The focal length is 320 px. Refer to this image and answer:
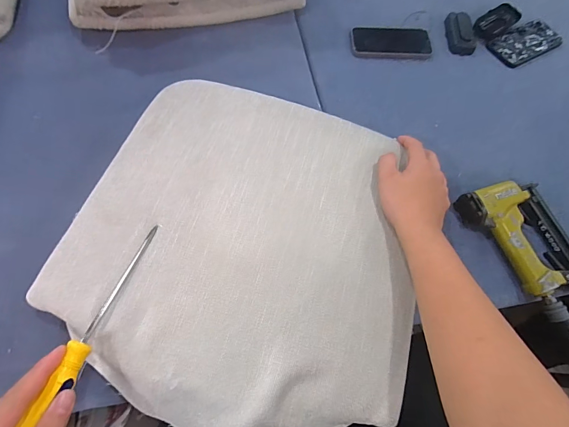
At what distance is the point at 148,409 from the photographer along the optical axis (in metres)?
0.34

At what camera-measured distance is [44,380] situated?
0.974 ft

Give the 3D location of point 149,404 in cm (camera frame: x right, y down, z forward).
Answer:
(-14.0, 19.9, 33.3)

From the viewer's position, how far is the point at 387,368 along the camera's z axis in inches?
14.48

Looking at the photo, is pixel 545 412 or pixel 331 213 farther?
pixel 331 213

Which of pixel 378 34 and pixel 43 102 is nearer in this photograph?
pixel 43 102

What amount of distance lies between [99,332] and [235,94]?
369mm

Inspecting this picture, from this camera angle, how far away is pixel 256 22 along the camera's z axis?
687mm

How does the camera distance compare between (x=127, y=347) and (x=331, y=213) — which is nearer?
(x=127, y=347)

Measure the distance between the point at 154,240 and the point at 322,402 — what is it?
26.8 centimetres

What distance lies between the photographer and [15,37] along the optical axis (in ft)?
2.04

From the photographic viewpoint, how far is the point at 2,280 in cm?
44.6

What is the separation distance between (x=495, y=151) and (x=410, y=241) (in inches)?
13.41

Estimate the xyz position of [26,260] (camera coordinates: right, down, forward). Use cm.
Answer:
(-37.3, 6.7, 46.6)

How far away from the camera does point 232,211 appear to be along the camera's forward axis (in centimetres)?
41.6

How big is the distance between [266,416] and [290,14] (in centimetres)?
74.2

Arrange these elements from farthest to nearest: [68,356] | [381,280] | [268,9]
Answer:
[268,9] → [381,280] → [68,356]

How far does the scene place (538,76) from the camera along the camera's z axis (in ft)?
2.17

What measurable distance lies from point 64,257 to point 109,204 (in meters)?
0.08

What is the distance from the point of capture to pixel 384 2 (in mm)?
751

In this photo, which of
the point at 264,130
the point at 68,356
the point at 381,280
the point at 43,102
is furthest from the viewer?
the point at 43,102

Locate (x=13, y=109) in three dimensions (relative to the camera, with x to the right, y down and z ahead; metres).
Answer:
(-0.452, -0.173, 0.538)

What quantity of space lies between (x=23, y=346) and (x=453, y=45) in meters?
0.92
